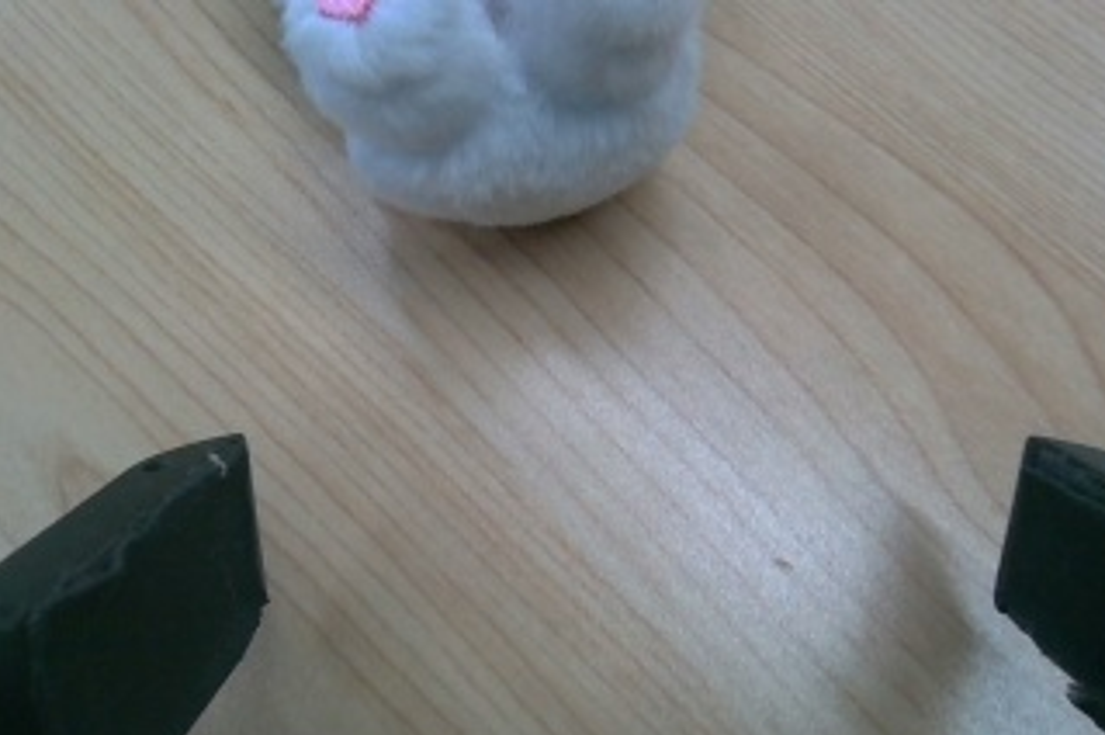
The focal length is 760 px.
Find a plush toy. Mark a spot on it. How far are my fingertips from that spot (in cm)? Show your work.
Where the fingertips would meet: at (619, 459), depth ≈ 11.2 cm
Plush toy: at (507, 105), depth ≈ 9.2 cm
Ahead = object depth - fingertip depth = 9.2 - 11.2 = -2.0 cm
Right of the fingertips ≈ -1.5 cm
Down from the fingertips ≈ -4.5 cm
Distance = √(ahead² + right² + down²) = √((-2.0)² + (-1.5)² + (-4.5)²) = 5.1 cm
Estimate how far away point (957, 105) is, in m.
0.13
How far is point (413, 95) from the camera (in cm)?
8.6
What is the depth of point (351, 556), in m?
0.11
